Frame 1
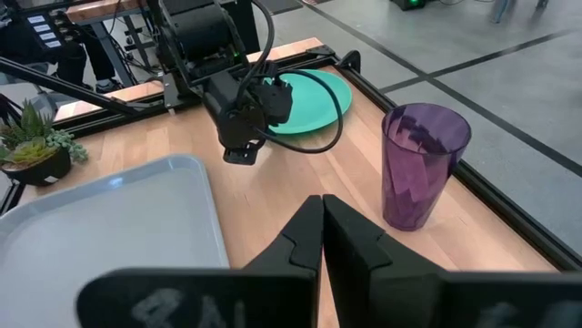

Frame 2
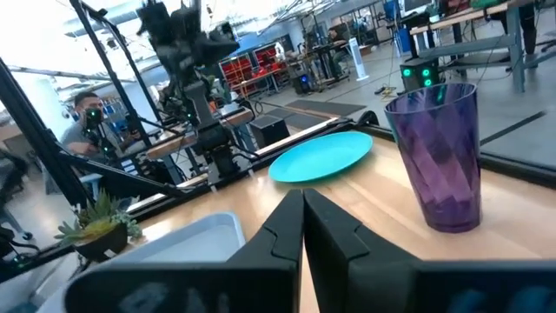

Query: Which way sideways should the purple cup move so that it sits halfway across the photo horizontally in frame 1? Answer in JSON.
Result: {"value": "left"}
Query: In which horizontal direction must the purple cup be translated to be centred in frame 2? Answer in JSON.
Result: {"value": "left"}
